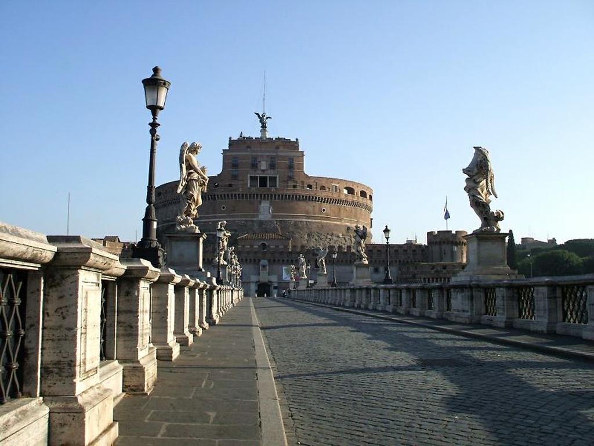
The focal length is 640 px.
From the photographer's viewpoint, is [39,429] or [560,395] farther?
[560,395]

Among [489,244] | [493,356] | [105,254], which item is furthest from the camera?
[489,244]

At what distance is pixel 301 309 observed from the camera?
3238cm

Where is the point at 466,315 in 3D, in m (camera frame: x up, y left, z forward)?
(-2.31, -4.23, 16.06)

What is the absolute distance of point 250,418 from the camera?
5.27m

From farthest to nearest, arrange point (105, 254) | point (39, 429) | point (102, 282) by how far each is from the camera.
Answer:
point (102, 282), point (105, 254), point (39, 429)

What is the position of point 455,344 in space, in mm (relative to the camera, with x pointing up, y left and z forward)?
(-2187, -2855, 11555)

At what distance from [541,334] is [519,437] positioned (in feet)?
26.3

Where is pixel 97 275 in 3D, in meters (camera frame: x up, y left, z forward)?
(-0.35, 1.33, 4.27)

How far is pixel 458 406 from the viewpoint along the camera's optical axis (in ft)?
19.4

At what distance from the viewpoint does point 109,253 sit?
4.43 metres

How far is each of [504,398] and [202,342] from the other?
648 cm

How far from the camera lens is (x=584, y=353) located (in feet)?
29.1

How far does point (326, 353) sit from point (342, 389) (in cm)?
361

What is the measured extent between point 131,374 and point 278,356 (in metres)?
4.55

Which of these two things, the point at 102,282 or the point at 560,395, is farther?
the point at 560,395

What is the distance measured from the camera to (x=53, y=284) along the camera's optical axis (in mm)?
3787

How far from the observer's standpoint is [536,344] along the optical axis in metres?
10.3

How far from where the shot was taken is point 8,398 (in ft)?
11.4

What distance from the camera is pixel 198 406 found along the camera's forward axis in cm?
568

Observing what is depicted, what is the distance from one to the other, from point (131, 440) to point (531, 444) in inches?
111

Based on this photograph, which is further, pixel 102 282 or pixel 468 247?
pixel 468 247

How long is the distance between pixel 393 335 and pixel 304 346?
2.81m
